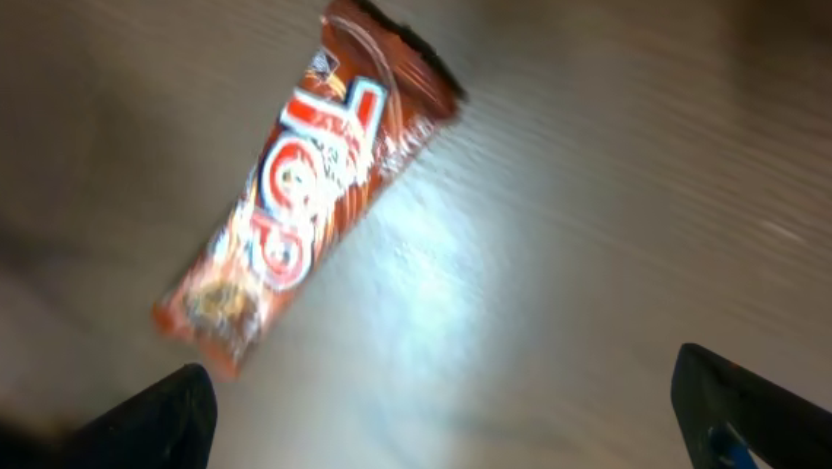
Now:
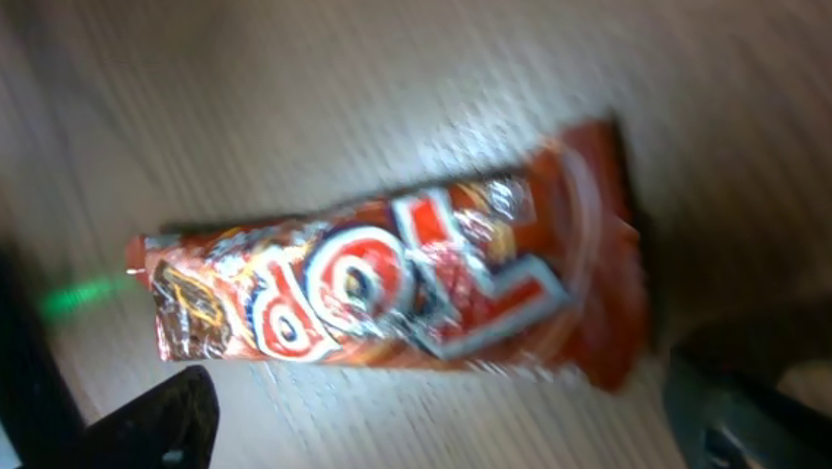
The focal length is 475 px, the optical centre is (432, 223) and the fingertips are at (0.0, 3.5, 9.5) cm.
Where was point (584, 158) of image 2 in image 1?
[342, 17]
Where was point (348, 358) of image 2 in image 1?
[328, 229]
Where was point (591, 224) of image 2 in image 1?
[370, 46]
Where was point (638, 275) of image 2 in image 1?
[415, 55]
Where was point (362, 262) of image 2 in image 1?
[286, 163]
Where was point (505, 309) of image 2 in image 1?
[365, 120]
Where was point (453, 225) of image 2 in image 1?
[313, 99]
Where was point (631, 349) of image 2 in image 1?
[439, 86]
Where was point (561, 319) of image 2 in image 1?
[390, 103]
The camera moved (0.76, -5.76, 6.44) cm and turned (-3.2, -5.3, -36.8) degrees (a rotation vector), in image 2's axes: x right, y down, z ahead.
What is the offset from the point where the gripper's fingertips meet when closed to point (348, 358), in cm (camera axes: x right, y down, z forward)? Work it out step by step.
Same point in image 1: (328, 229)
Lens distortion: small
Corrected for the turn = (328, 229) rotated by (3.2, 5.3, 36.8) degrees = (395, 155)
Shift in y = 155 - 358 = -203 px
Pixels from centre = 155 - 223 = -68 px
Depth = (focal length * move down - pixels from centre * move ahead) / shift = (475 * (-5.76) - (-68) * 6.44) / (-203) = (-2736 - (-437.92)) / (-203) = -2298.08 / (-203) = 11.3 cm
Right of the camera = (x - centre x) * depth / focal length = (348 - 432) * 11.3 / 475 = -2.0 cm
Down from the camera = (y - centre y) * depth / focal length = (358 - 223) * 11.3 / 475 = 3.2 cm
Offset = (right, down, depth) - fingertips = (-2.0, 3.2, 11.3) - (0.0, 3.5, 9.5) = (-2.0, -0.3, 1.8) cm
Between the fingers? no
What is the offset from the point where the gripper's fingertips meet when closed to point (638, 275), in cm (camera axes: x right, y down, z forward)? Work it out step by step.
Same point in image 1: (415, 55)
Lens distortion: small
Corrected for the turn = (415, 55) rotated by (3.2, 5.3, 36.8) degrees = (572, 62)
Shift in y = 62 - 275 = -213 px
Pixels from centre = 62 - 223 = -161 px
Depth = (focal length * move down - pixels from centre * move ahead) / shift = (475 * (-5.76) - (-161) * 6.44) / (-213) = (-2736 - (-1036.84)) / (-213) = -1699.16 / (-213) = 8.0 cm
Right of the camera = (x - centre x) * depth / focal length = (638 - 432) * 8.0 / 475 = 3.5 cm
Down from the camera = (y - centre y) * depth / focal length = (275 - 223) * 8.0 / 475 = 0.9 cm
Offset = (right, down, depth) - fingertips = (3.5, 0.9, 8.0) - (0.0, 3.5, 9.5) = (3.5, -2.6, -1.5) cm
Between the fingers? no
